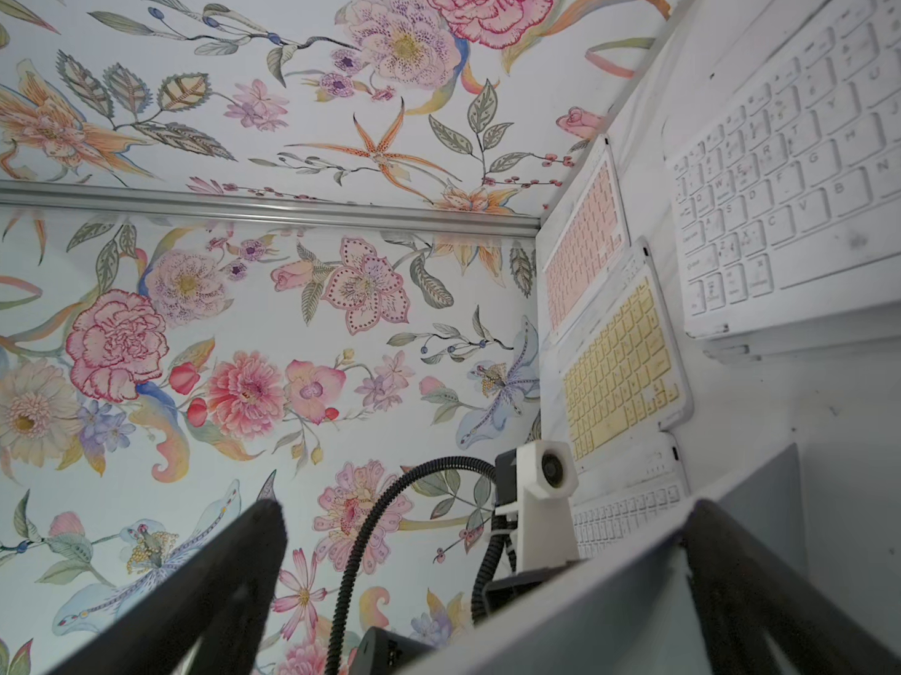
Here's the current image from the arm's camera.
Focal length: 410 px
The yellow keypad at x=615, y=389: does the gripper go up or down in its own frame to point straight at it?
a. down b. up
a
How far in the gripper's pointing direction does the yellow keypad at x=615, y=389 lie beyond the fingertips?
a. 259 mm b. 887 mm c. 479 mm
a
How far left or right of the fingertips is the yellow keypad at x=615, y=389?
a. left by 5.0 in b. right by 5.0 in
b
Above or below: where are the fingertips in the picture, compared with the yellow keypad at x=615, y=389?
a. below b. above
a
